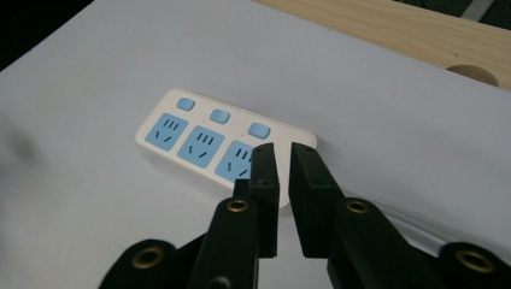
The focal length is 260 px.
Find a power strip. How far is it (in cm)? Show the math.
Location: (203, 133)
Edges: (212, 179), (237, 107)
Apparent size = sqrt((237 - 212)^2 + (179 - 107)^2) = 76 px
True size ≈ 7.0 cm
Distance = focal length * true size / apparent size = 260 * 7.0 / 76 = 23.9 cm
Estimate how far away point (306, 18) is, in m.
0.33
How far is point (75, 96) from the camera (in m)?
0.35
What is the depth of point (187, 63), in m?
0.33
